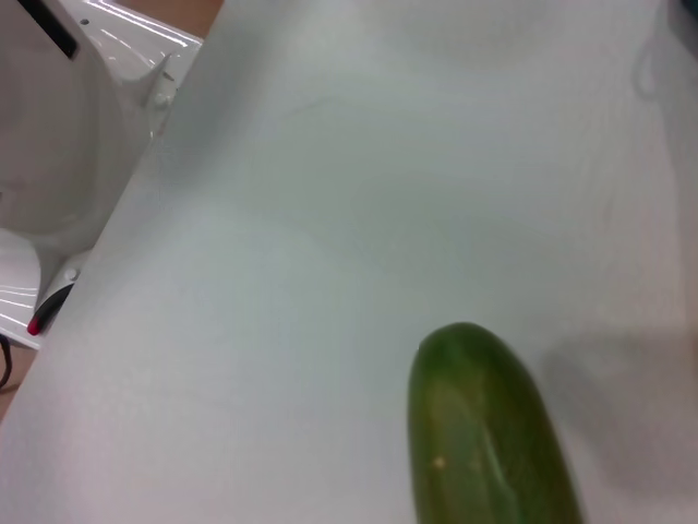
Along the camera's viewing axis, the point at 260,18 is twenty-three centimetres out.
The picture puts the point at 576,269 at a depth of twenty-three centimetres.
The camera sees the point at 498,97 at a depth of twenty-three centimetres.
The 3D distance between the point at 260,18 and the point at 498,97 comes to nine centimetres.
